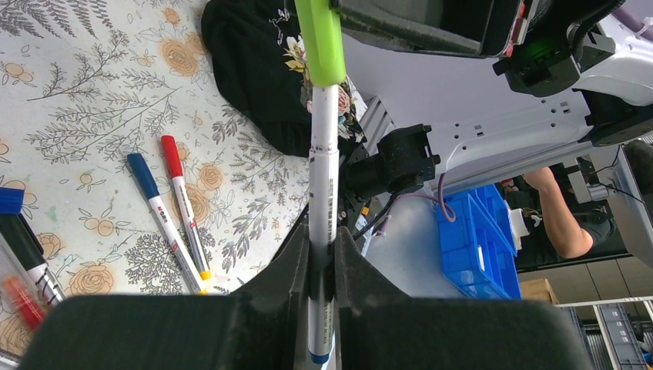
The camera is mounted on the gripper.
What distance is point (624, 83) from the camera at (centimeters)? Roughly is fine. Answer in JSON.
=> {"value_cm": 32}
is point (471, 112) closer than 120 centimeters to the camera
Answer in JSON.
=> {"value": true}
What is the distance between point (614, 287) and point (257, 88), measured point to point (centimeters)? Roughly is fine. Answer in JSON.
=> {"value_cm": 488}
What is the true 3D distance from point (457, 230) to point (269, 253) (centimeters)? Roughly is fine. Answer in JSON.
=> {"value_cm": 53}
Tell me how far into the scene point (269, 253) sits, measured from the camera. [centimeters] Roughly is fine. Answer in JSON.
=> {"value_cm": 38}
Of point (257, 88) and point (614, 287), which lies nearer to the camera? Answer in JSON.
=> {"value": "point (257, 88)"}
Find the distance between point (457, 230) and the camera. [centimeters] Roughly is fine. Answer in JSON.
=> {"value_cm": 77}
